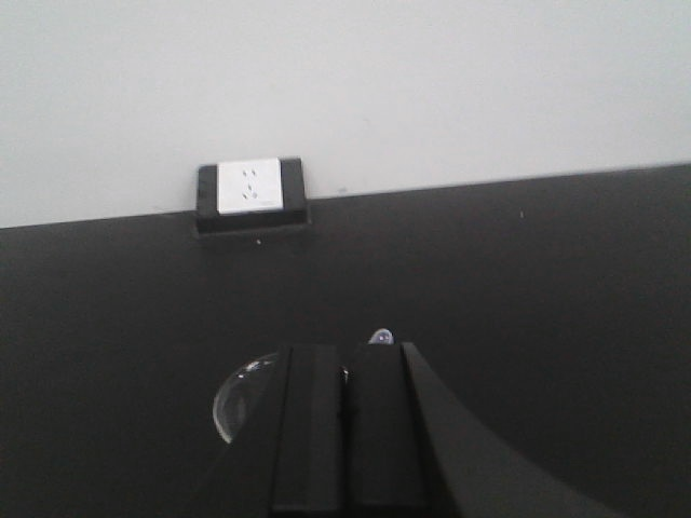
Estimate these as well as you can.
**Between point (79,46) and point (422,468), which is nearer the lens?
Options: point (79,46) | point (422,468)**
point (422,468)

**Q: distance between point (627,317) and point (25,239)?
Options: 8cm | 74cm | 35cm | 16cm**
74cm

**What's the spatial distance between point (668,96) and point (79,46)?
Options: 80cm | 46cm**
80cm

